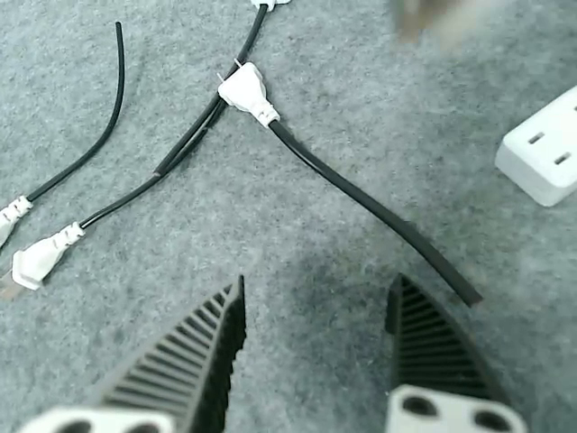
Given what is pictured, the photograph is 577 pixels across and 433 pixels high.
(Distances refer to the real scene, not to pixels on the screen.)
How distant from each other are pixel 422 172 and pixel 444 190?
0.037ft

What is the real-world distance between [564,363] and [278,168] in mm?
125

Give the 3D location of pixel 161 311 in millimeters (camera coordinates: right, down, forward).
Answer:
(-52, 39, 170)

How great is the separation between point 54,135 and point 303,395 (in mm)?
189

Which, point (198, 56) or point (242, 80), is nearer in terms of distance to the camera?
point (242, 80)

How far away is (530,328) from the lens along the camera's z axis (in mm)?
134

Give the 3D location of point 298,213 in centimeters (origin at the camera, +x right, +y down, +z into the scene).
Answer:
(0.5, -0.2, 16.9)

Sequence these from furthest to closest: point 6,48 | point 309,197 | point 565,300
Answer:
point 6,48 > point 309,197 > point 565,300

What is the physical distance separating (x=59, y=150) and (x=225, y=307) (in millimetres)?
164

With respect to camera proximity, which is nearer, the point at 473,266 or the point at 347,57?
the point at 473,266

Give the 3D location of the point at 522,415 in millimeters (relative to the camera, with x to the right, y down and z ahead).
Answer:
(73, 61, 126)

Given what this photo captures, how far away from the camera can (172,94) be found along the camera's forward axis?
0.21 m

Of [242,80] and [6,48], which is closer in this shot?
[242,80]

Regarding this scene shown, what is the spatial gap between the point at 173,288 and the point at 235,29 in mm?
139

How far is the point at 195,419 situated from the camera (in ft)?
0.25

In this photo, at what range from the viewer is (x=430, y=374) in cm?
8.7

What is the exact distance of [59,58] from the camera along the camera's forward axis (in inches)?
9.75

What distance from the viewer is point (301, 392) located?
0.14m

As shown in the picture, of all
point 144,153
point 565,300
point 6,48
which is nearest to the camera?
point 565,300

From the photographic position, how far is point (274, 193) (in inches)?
6.91

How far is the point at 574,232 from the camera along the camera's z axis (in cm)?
14.1

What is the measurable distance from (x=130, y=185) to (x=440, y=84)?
14.9 centimetres

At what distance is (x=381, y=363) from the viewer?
14.1 cm
